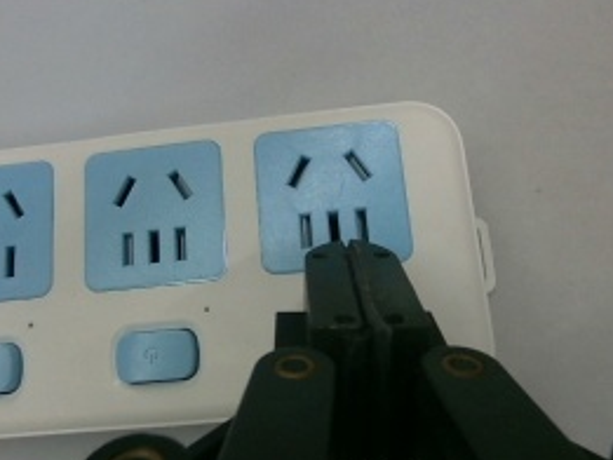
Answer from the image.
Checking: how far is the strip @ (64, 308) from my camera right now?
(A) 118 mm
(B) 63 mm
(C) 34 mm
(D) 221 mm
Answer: (A)
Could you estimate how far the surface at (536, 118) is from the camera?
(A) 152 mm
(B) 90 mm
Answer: (A)
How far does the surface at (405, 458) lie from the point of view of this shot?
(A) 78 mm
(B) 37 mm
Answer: (A)
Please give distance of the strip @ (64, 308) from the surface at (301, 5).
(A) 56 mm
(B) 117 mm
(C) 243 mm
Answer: (B)
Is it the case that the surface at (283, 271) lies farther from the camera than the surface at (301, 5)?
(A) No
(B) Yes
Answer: (A)
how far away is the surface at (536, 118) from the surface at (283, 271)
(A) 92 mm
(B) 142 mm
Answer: (A)
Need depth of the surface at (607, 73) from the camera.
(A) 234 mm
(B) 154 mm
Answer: (B)
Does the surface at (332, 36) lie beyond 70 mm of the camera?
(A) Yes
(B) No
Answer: (A)
